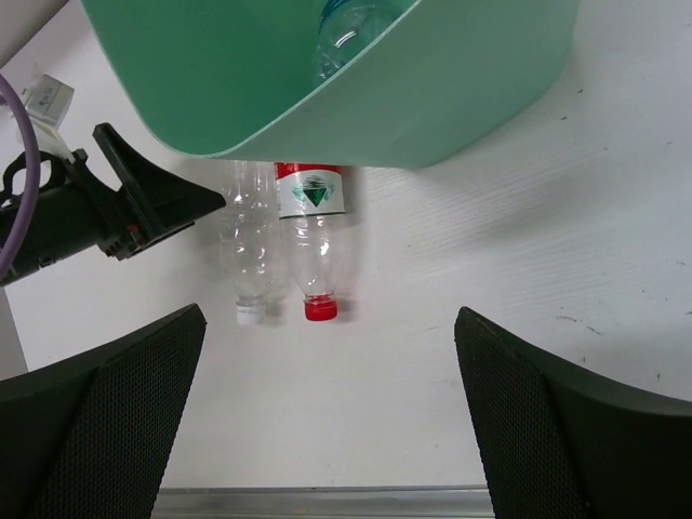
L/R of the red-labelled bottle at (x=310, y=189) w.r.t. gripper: Left
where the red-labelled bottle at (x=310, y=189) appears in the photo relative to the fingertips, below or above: Above
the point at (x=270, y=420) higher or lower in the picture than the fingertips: Lower
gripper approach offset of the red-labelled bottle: 212 millimeters
